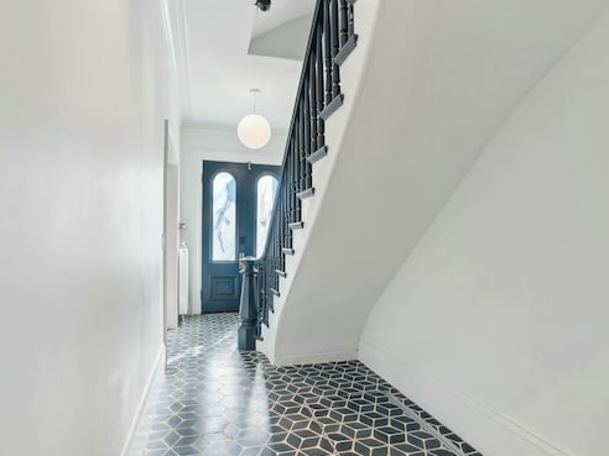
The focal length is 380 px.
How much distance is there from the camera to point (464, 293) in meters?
2.22

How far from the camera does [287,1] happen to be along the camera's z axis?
347 centimetres

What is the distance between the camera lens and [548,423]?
5.59 feet

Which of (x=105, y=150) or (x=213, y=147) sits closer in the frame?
(x=105, y=150)

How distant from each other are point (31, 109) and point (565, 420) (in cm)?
222

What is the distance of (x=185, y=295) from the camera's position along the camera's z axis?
5468 millimetres

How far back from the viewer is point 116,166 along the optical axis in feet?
5.37

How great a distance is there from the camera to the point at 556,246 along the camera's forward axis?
1.66 m

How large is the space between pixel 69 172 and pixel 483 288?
1988mm

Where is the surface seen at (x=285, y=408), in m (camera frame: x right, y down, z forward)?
(-0.13, 1.24, 2.55)

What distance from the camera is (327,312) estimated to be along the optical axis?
319cm

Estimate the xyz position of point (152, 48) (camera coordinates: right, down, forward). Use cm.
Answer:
(-100, -118, 255)

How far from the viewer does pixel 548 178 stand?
5.48 feet

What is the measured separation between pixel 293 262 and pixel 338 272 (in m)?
0.34

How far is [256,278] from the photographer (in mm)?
3972

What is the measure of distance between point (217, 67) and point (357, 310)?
2.81 meters

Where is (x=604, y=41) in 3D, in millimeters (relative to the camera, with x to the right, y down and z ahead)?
(1117, -694, 1434)

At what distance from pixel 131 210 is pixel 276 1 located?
8.11ft

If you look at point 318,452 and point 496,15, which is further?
point 318,452

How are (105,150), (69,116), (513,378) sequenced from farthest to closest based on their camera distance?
(513,378) → (105,150) → (69,116)

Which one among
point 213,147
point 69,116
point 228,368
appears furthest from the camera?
point 213,147

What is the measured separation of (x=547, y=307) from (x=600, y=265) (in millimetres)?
318
